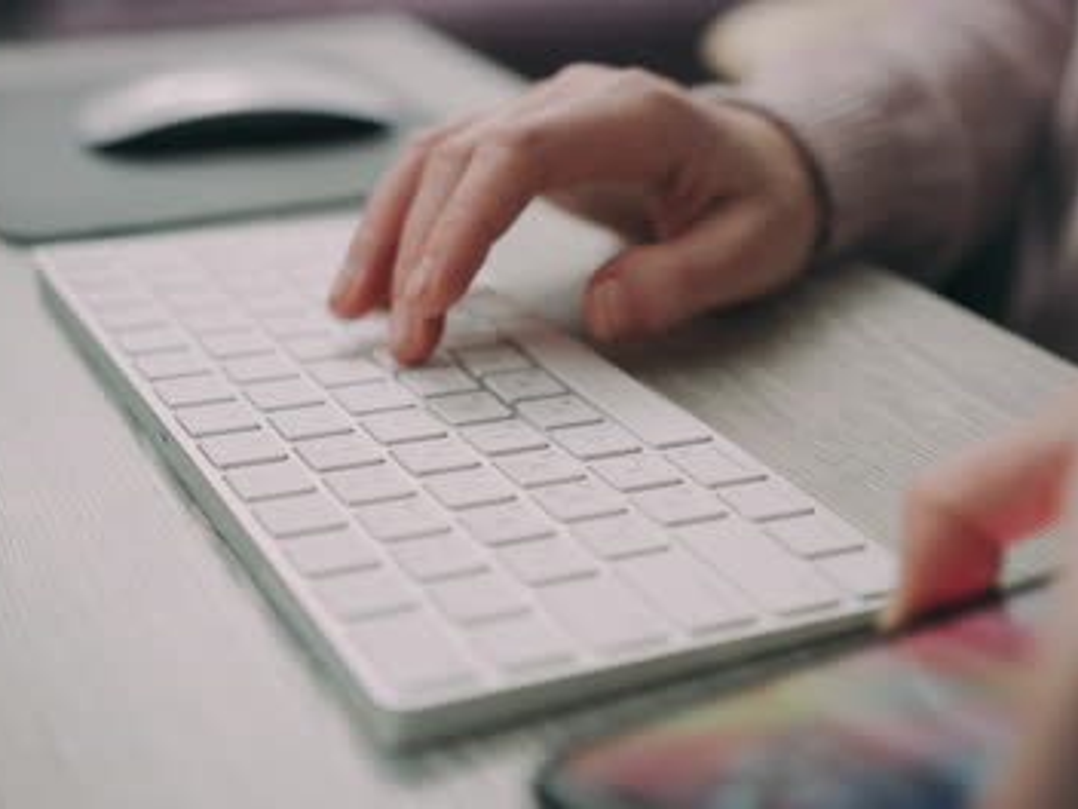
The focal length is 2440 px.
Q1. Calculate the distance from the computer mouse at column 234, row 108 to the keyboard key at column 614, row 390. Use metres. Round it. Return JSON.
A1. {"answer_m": 0.27}

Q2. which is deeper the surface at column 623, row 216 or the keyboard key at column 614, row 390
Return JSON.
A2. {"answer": "surface at column 623, row 216"}

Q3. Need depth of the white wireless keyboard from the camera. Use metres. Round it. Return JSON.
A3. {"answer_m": 0.60}

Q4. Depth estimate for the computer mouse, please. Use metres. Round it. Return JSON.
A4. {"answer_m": 0.87}

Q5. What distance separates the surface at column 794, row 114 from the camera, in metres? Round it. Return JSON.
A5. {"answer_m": 0.78}

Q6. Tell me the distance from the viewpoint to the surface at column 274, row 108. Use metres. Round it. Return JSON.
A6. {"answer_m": 0.88}

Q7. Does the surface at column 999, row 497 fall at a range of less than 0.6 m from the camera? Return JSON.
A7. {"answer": true}

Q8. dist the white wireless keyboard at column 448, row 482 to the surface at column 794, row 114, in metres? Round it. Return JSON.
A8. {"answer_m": 0.24}

